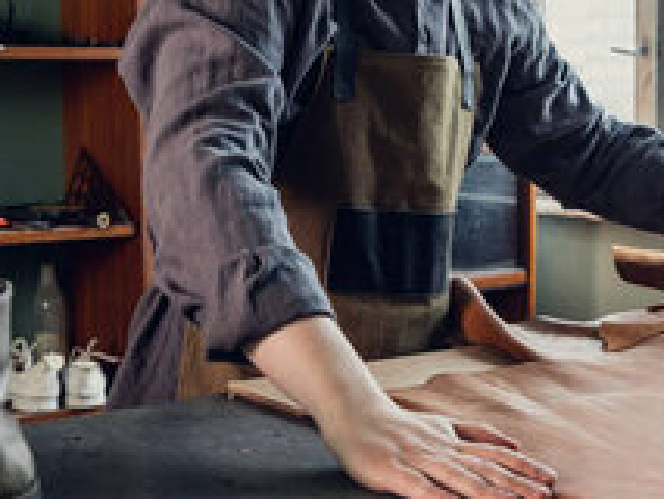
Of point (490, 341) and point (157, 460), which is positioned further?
point (490, 341)

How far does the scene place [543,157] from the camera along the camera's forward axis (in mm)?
1807

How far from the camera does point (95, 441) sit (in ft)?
3.67

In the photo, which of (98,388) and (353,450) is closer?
(353,450)

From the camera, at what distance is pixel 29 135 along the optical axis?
3.03m

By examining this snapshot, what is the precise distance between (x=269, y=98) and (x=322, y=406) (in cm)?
41

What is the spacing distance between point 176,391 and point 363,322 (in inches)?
9.4

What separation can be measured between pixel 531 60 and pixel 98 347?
1487mm

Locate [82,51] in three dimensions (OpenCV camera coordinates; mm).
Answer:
(-512, -412, 2695)

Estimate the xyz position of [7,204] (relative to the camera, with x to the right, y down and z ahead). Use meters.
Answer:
(-0.73, -0.11, 3.03)

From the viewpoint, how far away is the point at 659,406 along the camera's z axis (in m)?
1.13

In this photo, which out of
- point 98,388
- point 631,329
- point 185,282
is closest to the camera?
point 185,282

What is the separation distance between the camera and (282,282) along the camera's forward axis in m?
1.07

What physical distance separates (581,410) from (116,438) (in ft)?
1.31

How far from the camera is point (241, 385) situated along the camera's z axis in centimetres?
128

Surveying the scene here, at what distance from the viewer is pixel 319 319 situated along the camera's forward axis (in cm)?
106

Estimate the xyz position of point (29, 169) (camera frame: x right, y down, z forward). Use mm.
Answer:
(-691, -188, 3041)

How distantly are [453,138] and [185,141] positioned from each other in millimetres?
530

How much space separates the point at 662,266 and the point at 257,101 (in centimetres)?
65

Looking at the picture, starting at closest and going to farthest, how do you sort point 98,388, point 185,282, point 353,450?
point 353,450
point 185,282
point 98,388

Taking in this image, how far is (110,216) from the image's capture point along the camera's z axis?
9.20 feet

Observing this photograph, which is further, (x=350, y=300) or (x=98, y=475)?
(x=350, y=300)

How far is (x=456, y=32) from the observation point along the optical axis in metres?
1.67
